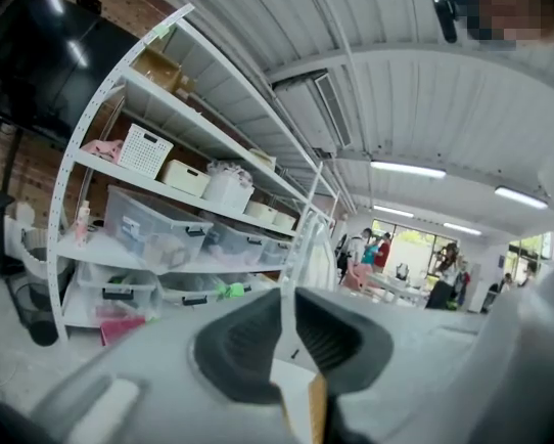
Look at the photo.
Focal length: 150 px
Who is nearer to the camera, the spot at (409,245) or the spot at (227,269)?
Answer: The spot at (227,269).
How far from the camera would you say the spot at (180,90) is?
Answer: About 0.68 m.
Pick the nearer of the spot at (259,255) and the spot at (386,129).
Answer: The spot at (259,255).
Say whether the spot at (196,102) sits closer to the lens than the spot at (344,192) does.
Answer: Yep.
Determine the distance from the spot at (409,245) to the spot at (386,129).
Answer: About 4.87 m.
